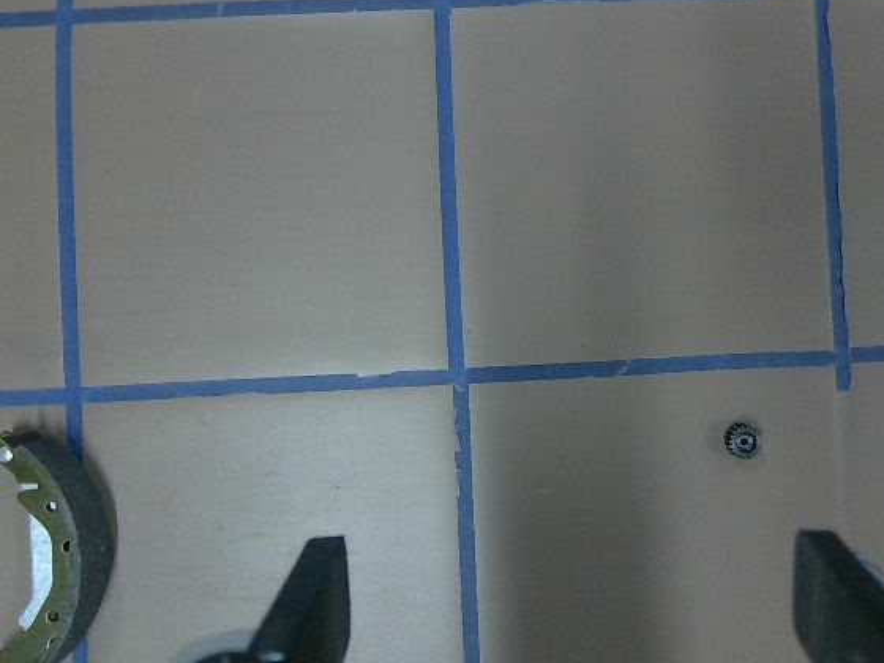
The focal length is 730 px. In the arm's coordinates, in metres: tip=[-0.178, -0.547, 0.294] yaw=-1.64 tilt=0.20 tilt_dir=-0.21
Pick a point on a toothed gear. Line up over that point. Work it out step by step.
Toothed gear: pixel (742, 441)
Going straight down, the gripper lands at: (521, 417)
Offset right in the picture ≈ 0.139 m
Offset up in the picture ≈ -0.017 m
Picture right, in the arm's axes = (cos(yaw), sin(yaw)) = (cos(-1.64), sin(-1.64)) = (-0.069, -0.998)
Picture up, in the arm's axes = (-sin(yaw), cos(yaw)) = (0.998, -0.069)
Move = offset right × picture right + offset up × picture up = 0.139 × (-0.069, -0.998) + (-0.017) × (0.998, -0.069) = (-0.027, -0.138) m
Target = tip + move = (-0.178, -0.547) + (-0.027, -0.138) = (-0.205, -0.685) m
Distance to move = √((-0.027)² + (-0.138)²) = 0.141 m
Lined up before moving (within 0.02 m)? 0.141 ≥ 0.02, so no
